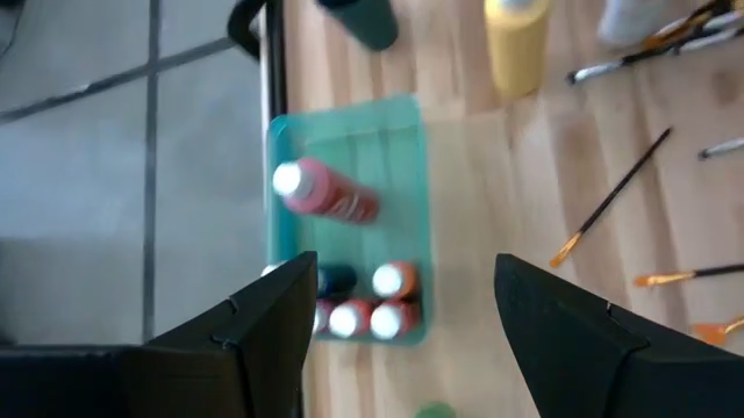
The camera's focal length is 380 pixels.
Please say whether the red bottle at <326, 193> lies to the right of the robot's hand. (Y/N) N
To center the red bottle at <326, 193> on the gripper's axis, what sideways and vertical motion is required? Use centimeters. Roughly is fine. You'd move 5 centimeters to the left and 4 centimeters down.
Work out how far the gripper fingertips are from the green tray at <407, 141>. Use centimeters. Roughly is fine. Roughly 36 centimeters.
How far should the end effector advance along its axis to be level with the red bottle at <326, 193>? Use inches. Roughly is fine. The red bottle at <326, 193>: 9 inches.
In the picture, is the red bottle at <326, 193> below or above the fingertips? In the picture, the red bottle at <326, 193> is above the fingertips.
